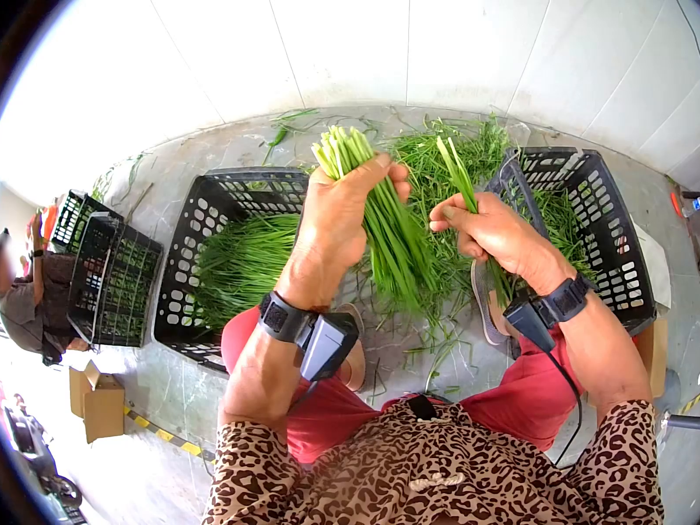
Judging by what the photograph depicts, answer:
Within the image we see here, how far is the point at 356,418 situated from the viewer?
0.365 m

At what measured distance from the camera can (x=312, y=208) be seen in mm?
219

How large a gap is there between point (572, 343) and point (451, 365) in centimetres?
46.3

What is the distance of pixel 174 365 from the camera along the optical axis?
72.9 centimetres

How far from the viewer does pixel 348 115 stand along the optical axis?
0.894 metres

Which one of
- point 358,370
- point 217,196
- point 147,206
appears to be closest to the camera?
point 358,370

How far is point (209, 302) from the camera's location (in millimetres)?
677

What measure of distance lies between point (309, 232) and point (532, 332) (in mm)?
244

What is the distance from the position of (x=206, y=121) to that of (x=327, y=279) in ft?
3.922

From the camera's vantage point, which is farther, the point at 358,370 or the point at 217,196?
the point at 217,196

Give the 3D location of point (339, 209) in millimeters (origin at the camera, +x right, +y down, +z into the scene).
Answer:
(-9, -41, 207)

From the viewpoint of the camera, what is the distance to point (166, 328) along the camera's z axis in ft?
1.813

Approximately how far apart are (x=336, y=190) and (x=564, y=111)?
3.667 feet

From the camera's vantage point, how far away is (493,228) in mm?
230

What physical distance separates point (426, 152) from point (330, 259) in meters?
0.680

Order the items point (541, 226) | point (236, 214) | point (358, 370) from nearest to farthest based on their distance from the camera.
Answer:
point (541, 226) < point (358, 370) < point (236, 214)

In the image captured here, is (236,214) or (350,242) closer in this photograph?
(350,242)

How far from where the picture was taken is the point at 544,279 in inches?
8.35

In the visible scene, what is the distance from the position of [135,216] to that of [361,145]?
1.223 metres

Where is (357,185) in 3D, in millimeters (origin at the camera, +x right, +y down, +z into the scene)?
(5, -61, 211)

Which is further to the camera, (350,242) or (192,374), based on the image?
(192,374)

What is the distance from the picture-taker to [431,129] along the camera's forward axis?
0.833 metres

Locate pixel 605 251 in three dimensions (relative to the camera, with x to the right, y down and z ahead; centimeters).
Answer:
(68.8, -3.7, 48.3)
